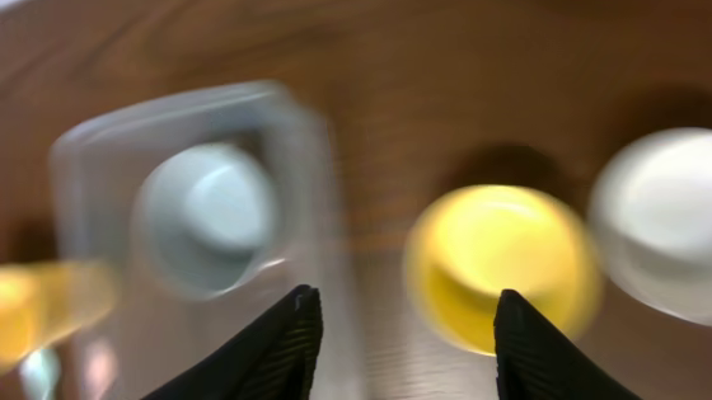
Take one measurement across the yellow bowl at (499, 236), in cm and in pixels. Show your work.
Real span: about 14.8 cm
Edges: (406, 286), (590, 248)
Span in pixels = sqrt((590 - 406)^2 + (286 - 248)^2) = 188 px
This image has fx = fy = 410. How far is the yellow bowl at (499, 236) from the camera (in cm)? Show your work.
Distance from the camera = focal length * real span / span in pixels = 410 * 14.8 / 188 = 32.3 cm
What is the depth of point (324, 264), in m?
0.360
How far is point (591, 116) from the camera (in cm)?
31.2
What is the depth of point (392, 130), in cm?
34.7
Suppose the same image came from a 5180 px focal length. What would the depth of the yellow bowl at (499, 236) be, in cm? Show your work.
Distance from the camera = focal length * real span / span in pixels = 5180 * 14.8 / 188 = 407.8 cm
